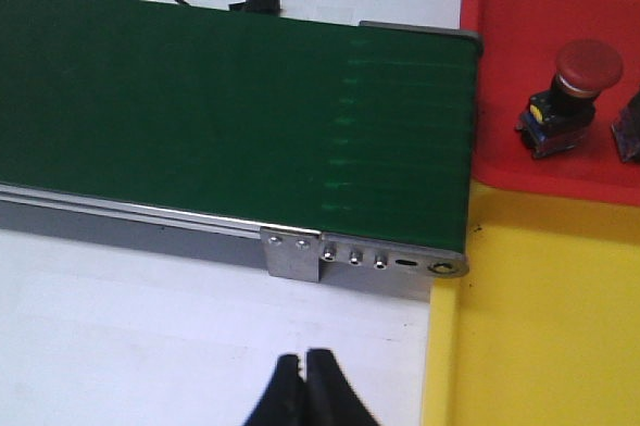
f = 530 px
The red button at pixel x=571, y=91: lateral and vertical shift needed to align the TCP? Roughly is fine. Right by 15 cm and up by 5 cm.
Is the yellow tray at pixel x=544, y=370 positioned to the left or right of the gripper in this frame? Right.
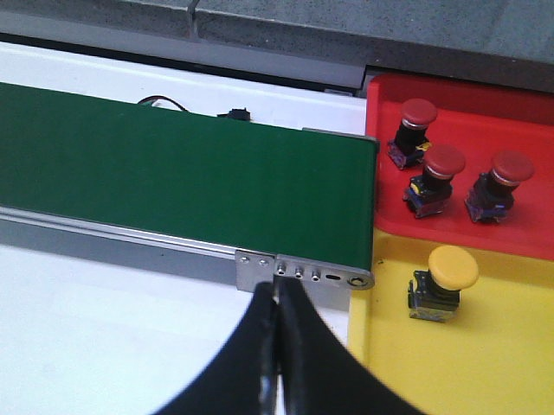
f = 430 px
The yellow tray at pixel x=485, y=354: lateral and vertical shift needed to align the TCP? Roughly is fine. Right by 18 cm and down by 18 cm.
